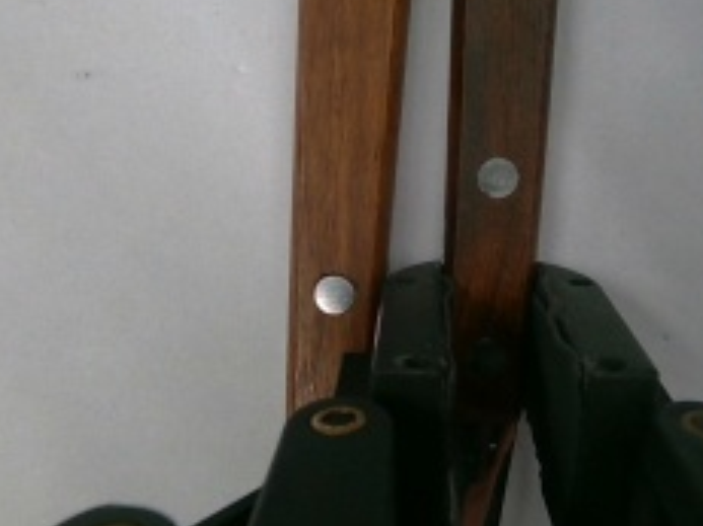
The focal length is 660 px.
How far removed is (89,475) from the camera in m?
0.113

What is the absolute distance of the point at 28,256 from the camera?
0.110 metres

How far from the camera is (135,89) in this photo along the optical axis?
10.5 centimetres

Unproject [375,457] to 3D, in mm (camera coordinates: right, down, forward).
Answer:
(2, 18, 62)

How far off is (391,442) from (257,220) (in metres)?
0.051

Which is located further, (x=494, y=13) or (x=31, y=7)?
(x=31, y=7)

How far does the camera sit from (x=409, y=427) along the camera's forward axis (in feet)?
0.228

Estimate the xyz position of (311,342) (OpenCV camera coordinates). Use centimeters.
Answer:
(-0.5, 1.0, 8.8)

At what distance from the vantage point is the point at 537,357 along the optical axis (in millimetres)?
81

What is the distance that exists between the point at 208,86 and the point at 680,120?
73 mm

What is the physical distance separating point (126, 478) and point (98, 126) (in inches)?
2.24

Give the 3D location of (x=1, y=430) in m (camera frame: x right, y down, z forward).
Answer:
(-0.056, 0.027, 0.113)

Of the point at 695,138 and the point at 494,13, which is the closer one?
the point at 494,13

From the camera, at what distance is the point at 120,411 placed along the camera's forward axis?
0.111 metres

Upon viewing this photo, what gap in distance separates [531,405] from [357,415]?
0.027 meters

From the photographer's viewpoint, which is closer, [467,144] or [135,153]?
[467,144]

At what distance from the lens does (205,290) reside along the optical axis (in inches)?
4.23

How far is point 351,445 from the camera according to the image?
64mm

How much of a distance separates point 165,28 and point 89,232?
0.034m

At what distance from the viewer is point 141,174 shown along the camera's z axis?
4.19 inches

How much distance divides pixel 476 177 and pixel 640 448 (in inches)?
1.45
